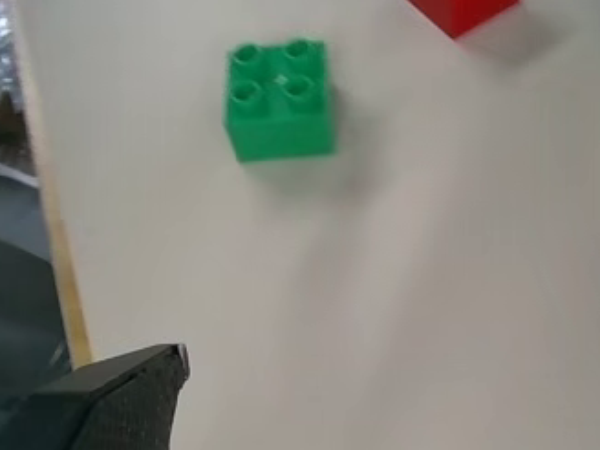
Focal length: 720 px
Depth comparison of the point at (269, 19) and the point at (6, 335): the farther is the point at (6, 335).
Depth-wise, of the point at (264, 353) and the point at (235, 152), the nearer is the point at (264, 353).
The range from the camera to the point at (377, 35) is 10.9 in.
